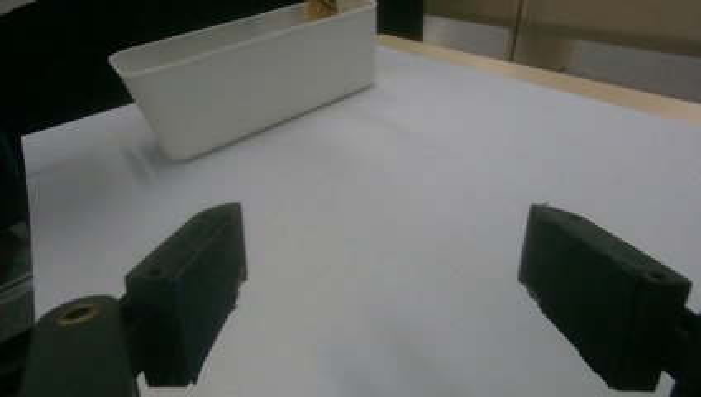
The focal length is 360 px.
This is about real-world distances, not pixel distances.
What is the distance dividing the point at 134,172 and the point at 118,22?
1.183ft

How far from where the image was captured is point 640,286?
0.211 feet

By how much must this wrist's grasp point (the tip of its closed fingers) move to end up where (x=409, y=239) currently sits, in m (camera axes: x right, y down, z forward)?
(0.032, 0.022, 0.138)

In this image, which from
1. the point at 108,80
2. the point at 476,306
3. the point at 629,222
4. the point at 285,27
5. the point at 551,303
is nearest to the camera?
the point at 551,303

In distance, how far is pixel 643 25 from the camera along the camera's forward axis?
4.280 ft

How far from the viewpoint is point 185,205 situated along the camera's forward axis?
0.307m

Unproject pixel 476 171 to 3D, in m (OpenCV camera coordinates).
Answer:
(0.107, -0.023, 0.301)

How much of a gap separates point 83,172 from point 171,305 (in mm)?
394

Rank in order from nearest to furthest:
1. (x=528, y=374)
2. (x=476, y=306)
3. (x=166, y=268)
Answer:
1. (x=166, y=268)
2. (x=528, y=374)
3. (x=476, y=306)

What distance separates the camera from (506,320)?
197mm

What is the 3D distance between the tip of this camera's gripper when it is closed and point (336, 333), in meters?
0.115

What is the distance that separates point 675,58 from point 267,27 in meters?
2.393

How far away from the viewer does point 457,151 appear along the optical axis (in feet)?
1.073

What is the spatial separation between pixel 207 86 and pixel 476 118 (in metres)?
0.266

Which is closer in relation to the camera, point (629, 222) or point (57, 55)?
point (629, 222)

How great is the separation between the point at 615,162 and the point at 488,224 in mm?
132

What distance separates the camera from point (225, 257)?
0.266 ft

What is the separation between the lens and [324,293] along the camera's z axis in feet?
0.734

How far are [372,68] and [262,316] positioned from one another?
0.325 m

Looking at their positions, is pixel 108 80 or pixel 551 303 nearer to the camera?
pixel 551 303

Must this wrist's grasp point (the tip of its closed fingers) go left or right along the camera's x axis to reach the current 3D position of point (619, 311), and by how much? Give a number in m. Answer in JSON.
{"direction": "right", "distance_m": 0.043}

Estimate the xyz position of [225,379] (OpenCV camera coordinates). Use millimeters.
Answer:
(-65, 96, 188)

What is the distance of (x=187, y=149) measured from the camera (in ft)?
1.160

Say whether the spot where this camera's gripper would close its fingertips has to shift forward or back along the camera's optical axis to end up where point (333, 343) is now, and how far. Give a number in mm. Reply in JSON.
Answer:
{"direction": "forward", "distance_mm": 85}

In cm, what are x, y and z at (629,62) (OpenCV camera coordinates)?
(158.1, -77.2, 202.0)

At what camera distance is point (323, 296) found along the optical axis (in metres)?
0.222

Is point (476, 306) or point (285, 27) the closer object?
point (476, 306)
